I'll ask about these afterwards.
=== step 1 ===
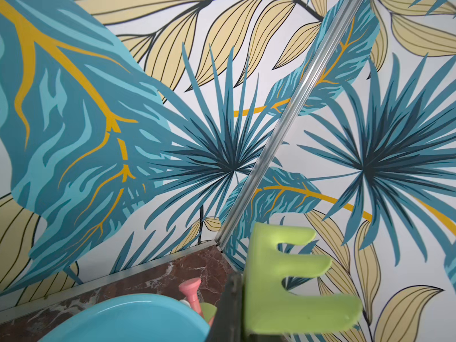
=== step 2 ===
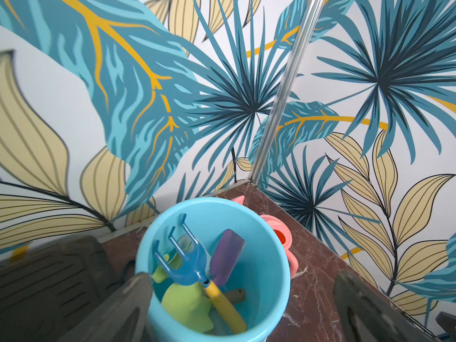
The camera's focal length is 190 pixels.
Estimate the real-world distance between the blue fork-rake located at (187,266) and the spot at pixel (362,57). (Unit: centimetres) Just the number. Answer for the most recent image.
63.6
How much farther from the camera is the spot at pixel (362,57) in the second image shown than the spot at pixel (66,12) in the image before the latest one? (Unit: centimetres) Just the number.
26.9
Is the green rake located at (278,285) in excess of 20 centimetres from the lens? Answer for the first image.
Nope
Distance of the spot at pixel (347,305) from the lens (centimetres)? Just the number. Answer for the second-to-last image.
7.1
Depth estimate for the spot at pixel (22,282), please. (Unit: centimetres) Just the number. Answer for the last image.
29.2
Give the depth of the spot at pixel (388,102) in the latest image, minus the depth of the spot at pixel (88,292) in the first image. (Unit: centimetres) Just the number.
6.6
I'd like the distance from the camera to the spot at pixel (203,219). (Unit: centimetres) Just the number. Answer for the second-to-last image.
62.0
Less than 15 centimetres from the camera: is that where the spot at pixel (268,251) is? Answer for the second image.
Nope
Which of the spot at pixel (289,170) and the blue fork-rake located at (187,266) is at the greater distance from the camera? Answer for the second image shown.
spot at pixel (289,170)
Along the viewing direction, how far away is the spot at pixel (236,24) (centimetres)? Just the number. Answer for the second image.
43.7
